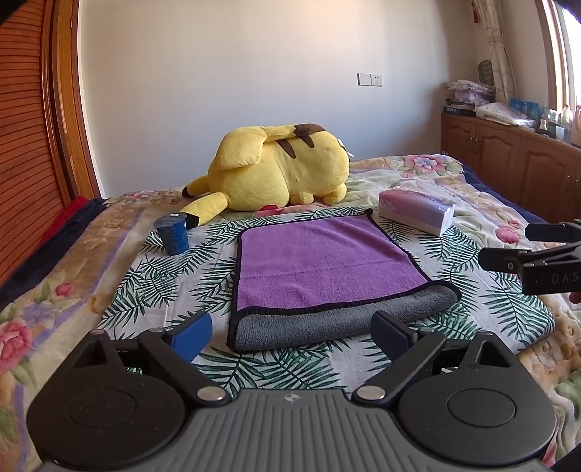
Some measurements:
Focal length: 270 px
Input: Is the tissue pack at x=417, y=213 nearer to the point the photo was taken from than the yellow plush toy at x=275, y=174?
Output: yep
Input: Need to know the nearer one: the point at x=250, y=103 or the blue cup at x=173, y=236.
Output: Out of the point at x=250, y=103 and the blue cup at x=173, y=236, closest to the camera is the blue cup at x=173, y=236.
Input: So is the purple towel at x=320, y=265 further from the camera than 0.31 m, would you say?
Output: yep
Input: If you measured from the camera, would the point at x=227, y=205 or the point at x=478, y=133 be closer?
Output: Looking at the point at x=227, y=205 and the point at x=478, y=133, the camera sits closer to the point at x=227, y=205.
